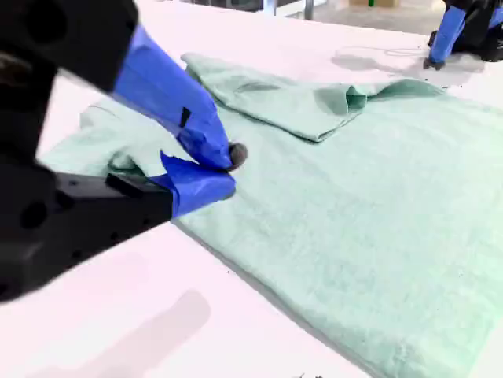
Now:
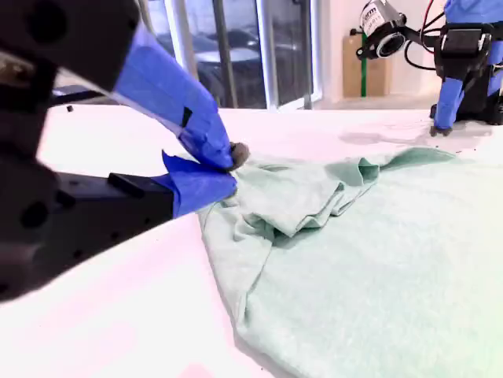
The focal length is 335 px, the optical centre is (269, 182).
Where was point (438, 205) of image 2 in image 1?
[413, 141]
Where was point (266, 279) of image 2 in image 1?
[241, 195]
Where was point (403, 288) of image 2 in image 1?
[361, 213]
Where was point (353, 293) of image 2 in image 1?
[316, 214]
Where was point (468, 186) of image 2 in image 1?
[445, 124]
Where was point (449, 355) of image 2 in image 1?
[385, 268]
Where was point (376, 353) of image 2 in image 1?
[326, 263]
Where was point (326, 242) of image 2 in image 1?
[301, 167]
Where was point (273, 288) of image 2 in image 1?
[246, 204]
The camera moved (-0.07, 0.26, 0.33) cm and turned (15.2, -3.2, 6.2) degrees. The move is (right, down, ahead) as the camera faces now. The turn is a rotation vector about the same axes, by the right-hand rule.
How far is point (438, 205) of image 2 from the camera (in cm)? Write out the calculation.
Match in image 1: (413, 141)
Lens distortion: small
With the camera's turn undone = (413, 141) rotated by (-15.2, 3.2, -6.2) degrees = (435, 214)
Shift in y = 214 - 205 = 9 px, too small to triangulate
Depth by eye ≈ 21.5 cm
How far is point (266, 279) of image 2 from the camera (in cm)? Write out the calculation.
Match in image 1: (241, 195)
Lens distortion: too large to triangulate
Depth by eye ≈ 16.3 cm
